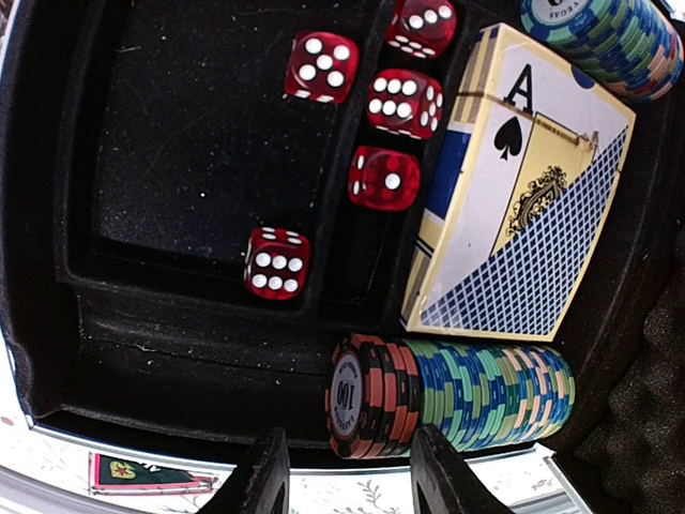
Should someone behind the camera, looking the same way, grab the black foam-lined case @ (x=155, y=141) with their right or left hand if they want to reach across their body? Right.
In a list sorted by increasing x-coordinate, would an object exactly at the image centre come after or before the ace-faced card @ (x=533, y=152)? Before.
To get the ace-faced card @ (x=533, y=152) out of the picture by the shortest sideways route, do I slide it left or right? Right.
